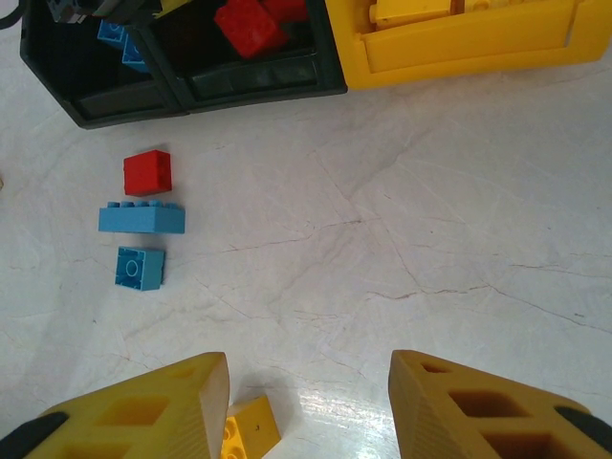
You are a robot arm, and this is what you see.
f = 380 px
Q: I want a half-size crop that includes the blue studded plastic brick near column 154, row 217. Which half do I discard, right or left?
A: right
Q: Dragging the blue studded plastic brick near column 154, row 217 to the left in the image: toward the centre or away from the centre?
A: away from the centre
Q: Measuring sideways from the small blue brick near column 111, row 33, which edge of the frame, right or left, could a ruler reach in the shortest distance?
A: left
